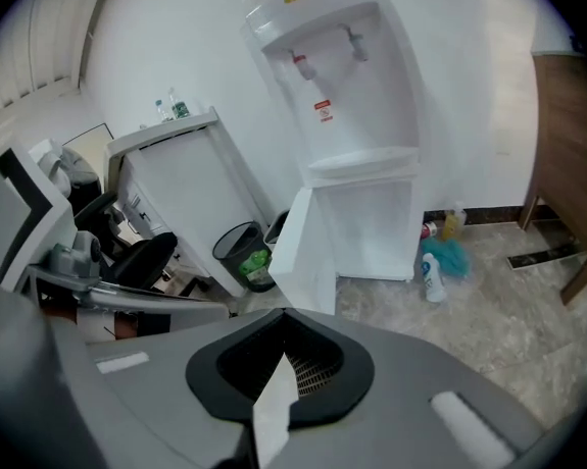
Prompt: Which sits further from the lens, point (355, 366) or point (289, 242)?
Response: point (289, 242)

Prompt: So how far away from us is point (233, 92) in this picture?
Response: 18.5 inches

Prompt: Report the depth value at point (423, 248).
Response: 20.5 inches

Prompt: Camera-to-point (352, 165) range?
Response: 11.4 inches

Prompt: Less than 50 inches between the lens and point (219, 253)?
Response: yes

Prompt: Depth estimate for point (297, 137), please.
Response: 12.3 inches

